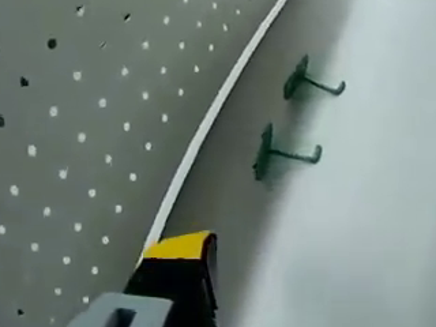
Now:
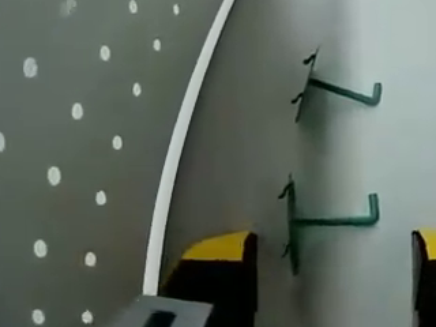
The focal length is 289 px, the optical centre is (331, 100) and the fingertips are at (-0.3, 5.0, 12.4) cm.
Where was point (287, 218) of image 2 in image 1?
[261, 148]
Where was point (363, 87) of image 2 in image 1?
[334, 83]
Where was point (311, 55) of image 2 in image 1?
[303, 57]
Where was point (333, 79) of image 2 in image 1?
[315, 77]
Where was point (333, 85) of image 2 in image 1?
[314, 81]
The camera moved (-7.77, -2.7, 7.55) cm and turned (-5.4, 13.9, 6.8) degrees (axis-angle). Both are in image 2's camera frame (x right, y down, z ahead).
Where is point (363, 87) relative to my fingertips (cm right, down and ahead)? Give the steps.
Same point in image 1: (334, 83)
Lens distortion: small
Without the rotation = (334, 83) rotated by (5.4, -13.9, -6.8) degrees = (259, 59)
Shift in x = 259 - 363 = -104 px
Pixels from centre = 259 - 331 = -72 px
Depth = (focal length * move right - pixels from centre * move ahead) / shift = (289 * (-7.77) - (-72) * 7.55) / (-104) = (-2245.53 - (-543.6)) / (-104) = -1701.93 / (-104) = 16.4 cm
Right of the camera = (x - centre x) * depth / focal length = (363 - 331) * 16.4 / 289 = 1.8 cm
Down from the camera = (y - centre y) * depth / focal length = (87 - 100) * 16.4 / 289 = -0.7 cm
Offset = (right, down, depth) - fingertips = (1.8, -0.7, 16.4) - (-0.3, 5.0, 12.4) = (2.1, -5.7, 4.0) cm
Would the fingertips close on that exact spot? no
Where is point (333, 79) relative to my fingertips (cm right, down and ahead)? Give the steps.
Same point in image 1: (315, 77)
Lens distortion: small
Without the rotation = (315, 77) rotated by (5.4, -13.9, -6.8) degrees = (237, 54)
Shift in x = 237 - 333 = -96 px
Pixels from centre = 237 - 331 = -94 px
Depth = (focal length * move right - pixels from centre * move ahead) / shift = (289 * (-7.77) - (-94) * 7.55) / (-96) = (-2245.53 - (-709.7)) / (-96) = -1535.83 / (-96) = 16.0 cm
Right of the camera = (x - centre x) * depth / focal length = (333 - 331) * 16.0 / 289 = 0.1 cm
Down from the camera = (y - centre y) * depth / focal length = (79 - 100) * 16.0 / 289 = -1.2 cm
Offset = (right, down, depth) - fingertips = (0.1, -1.2, 16.0) - (-0.3, 5.0, 12.4) = (0.4, -6.2, 3.6) cm
Would the fingertips close on that exact spot? no
